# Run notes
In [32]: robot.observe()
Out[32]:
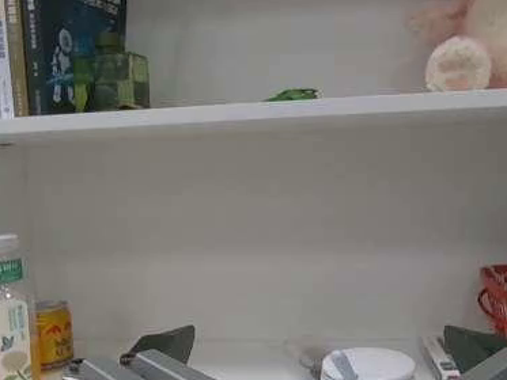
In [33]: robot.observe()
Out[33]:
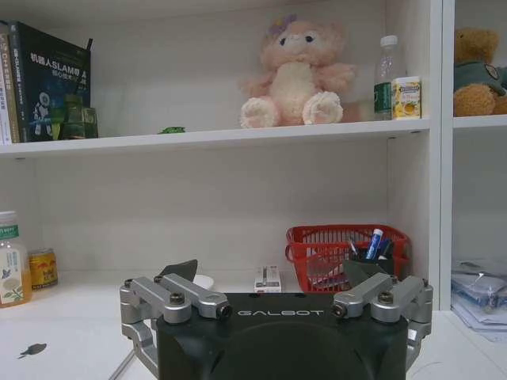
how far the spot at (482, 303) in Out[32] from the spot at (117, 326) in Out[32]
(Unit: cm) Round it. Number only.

58

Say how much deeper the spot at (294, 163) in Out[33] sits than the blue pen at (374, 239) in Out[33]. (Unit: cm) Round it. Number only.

21

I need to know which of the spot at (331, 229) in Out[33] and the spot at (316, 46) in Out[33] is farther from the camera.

spot at (331, 229) in Out[33]

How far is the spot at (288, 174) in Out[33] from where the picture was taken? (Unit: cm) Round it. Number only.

81

